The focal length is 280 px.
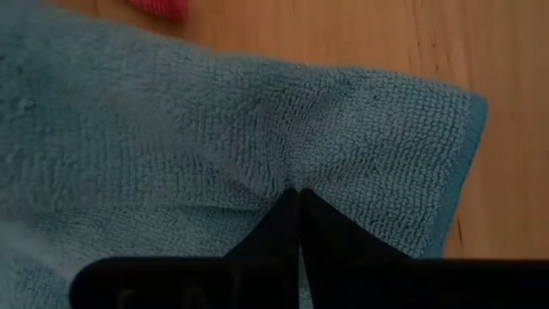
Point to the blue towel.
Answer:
(295, 175)

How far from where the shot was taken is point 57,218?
0.10 m

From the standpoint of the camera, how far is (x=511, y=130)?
99 millimetres

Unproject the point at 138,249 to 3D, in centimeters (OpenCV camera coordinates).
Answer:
(-5.3, 3.6, 10.6)

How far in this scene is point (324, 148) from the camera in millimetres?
96

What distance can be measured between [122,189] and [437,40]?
12.7cm

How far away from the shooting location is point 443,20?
99mm

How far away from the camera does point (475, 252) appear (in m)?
0.10

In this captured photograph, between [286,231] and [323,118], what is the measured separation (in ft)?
0.14

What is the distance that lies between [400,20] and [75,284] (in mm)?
116

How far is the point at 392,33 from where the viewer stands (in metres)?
0.10

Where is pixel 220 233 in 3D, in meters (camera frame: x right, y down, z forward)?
(-0.021, 0.029, 0.107)

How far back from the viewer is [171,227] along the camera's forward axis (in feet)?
0.34

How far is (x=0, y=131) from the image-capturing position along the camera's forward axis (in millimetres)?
99

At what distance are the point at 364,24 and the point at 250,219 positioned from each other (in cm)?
8.4
